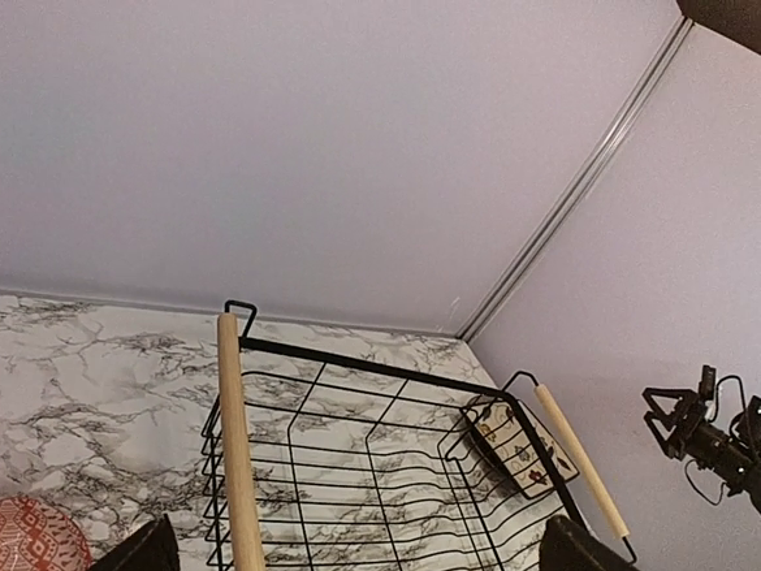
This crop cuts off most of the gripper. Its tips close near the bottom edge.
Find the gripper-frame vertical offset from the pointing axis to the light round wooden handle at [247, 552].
12.8 cm down
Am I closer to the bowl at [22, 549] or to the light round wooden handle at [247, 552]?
the light round wooden handle
